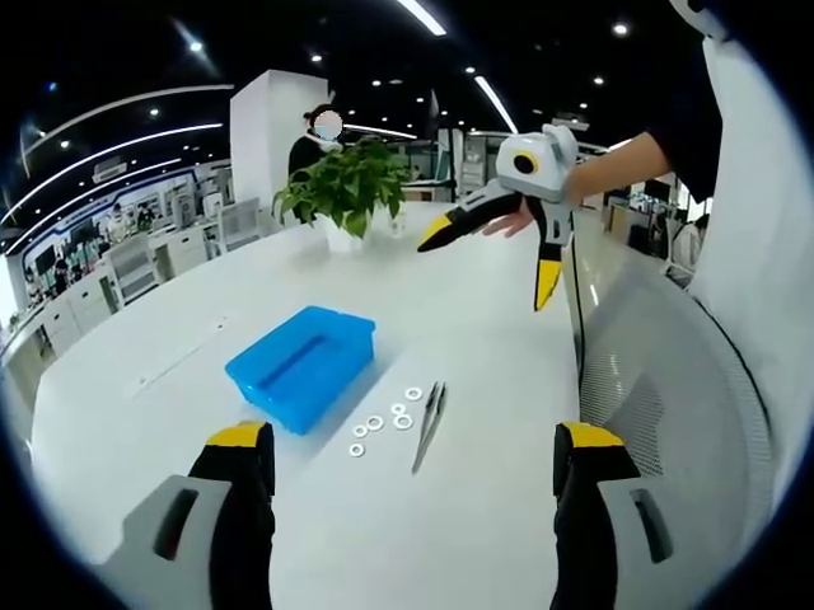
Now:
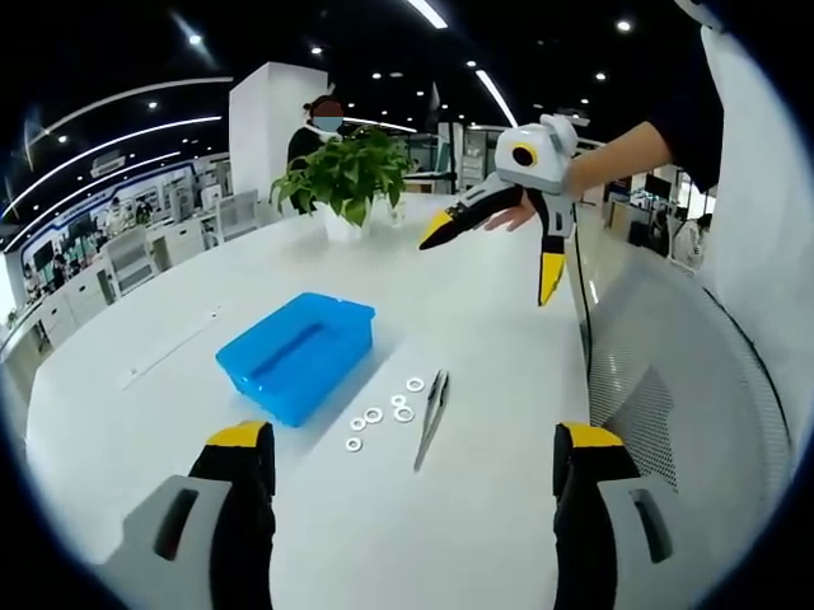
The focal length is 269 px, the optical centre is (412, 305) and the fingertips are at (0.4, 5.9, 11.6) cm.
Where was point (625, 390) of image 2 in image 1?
[619, 395]
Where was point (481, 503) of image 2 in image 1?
[475, 505]
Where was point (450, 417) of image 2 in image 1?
[447, 424]
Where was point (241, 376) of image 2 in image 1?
[247, 386]
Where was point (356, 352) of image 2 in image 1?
[358, 363]
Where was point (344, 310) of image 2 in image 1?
[345, 323]
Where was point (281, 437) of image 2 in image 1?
[288, 443]
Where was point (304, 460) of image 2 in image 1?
[309, 465]
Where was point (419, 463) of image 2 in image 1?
[417, 467]
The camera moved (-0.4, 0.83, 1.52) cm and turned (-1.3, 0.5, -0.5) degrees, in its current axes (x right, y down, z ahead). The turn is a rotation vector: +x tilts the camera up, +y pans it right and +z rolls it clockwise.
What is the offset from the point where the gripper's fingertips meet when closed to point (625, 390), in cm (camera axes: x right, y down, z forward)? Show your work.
In image 1: (619, 395)
Lens distortion: too large to triangulate
Depth ~ 22.5 cm
Right of the camera ~ 24.4 cm
Down from the camera ~ 9.7 cm
Offset = (right, down, depth) - fingertips = (24.4, 9.7, 22.5) - (0.4, 5.9, 11.6) = (24.0, 3.8, 10.9) cm
If I closed now, would that point be between the fingertips? no
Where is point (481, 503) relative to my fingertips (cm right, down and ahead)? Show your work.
In image 1: (475, 505)
Lens distortion: too large to triangulate
Depth ~ 16.2 cm
Right of the camera ~ 5.3 cm
Down from the camera ~ 15.4 cm
Offset = (right, down, depth) - fingertips = (5.3, 15.4, 16.2) - (0.4, 5.9, 11.6) = (4.9, 9.5, 4.6) cm
If I closed now, would that point be between the fingertips? no
